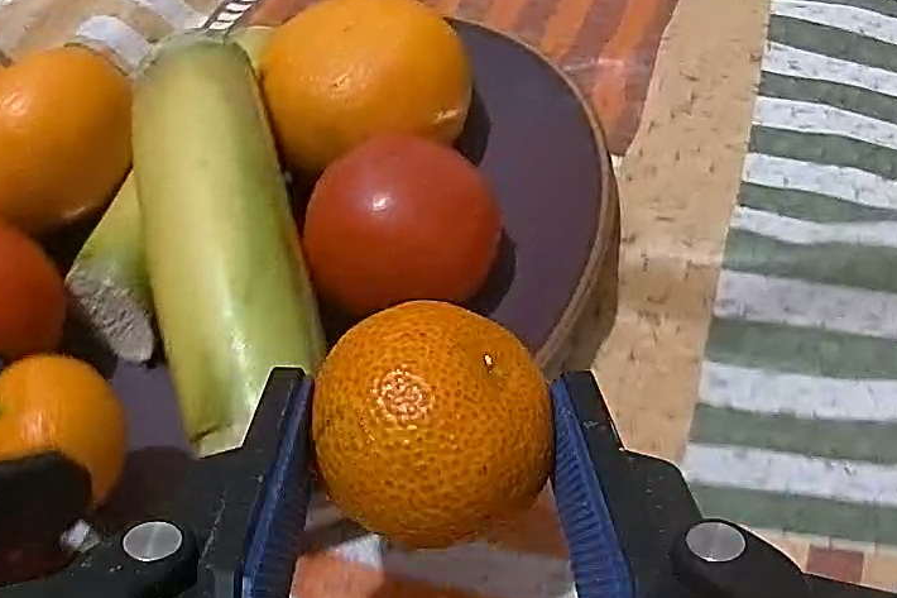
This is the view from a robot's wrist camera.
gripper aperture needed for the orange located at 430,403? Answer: Around 3.4 centimetres
